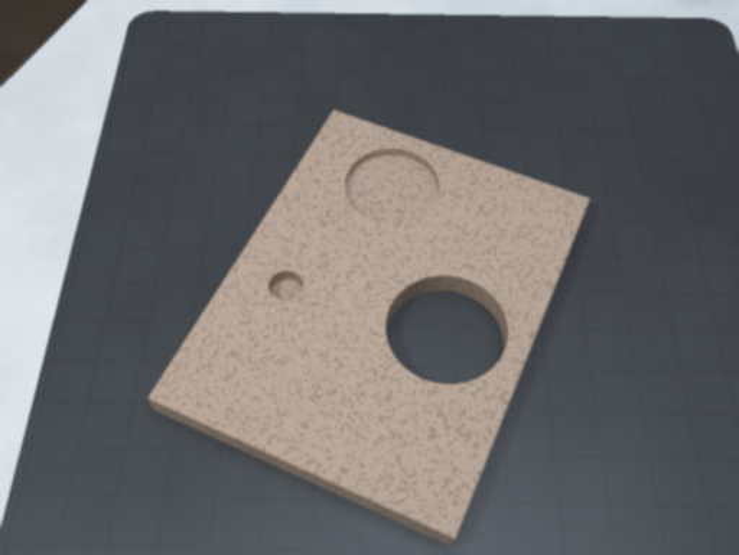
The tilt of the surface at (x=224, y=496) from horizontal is 0°.
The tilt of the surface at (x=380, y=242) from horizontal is 0°.
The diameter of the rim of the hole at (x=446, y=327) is 45 mm.
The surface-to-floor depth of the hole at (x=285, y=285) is 7 mm.
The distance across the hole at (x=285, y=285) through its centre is 13 mm.
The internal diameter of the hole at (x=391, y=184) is 39 mm.
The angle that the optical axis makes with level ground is 59°.
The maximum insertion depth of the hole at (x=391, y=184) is 5 mm.
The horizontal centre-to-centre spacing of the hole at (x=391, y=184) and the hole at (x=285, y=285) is 63 mm.
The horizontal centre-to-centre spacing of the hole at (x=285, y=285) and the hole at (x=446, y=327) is 63 mm.
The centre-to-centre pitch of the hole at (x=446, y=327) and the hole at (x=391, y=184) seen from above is 69 mm.
